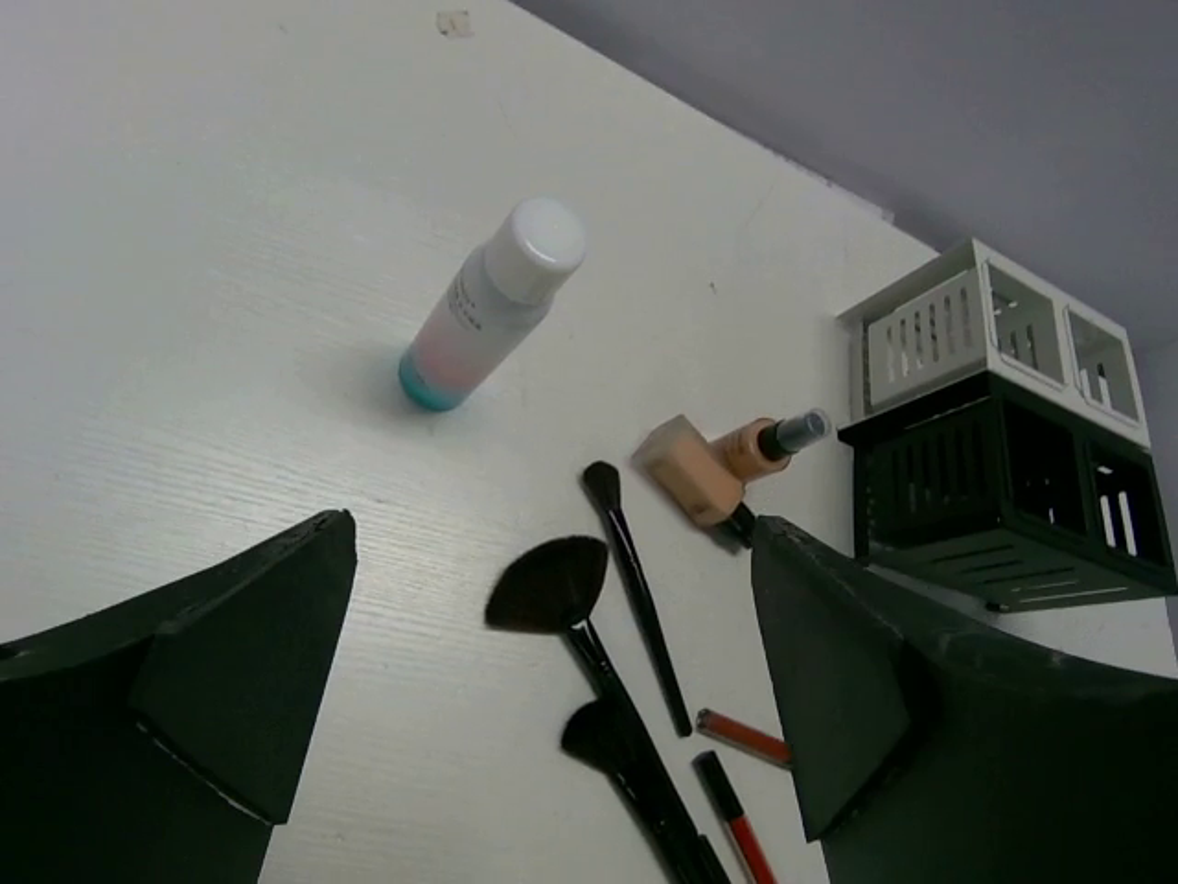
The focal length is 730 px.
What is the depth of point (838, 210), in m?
0.663
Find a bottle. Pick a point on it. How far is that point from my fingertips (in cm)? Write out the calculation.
Where the fingertips would meet: pixel (549, 530), depth ≈ 14.9 cm
Bottle: pixel (497, 299), depth ≈ 31.0 cm
Forward = object depth - fingertip depth = 31.0 - 14.9 = 16.1 cm
Right of the fingertips ≈ -2.8 cm
Down from the fingertips ≈ -8.1 cm
Total distance = √(forward² + right² + down²) = √(16.1² + (-2.8)² + (-8.1)²) = 18.2 cm
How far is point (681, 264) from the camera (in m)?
0.548
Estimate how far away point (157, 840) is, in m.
0.083
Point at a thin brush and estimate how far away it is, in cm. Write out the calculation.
Pixel: (602, 483)
Edge pixels: (595, 462), (686, 735)
Size in the image = √((686 - 595)² + (735 - 462)²) = 288 px
True size ≈ 17.1 cm
Depth = focal length · true size / size in the image = 730 · 17.1 / 288 = 43.3 cm
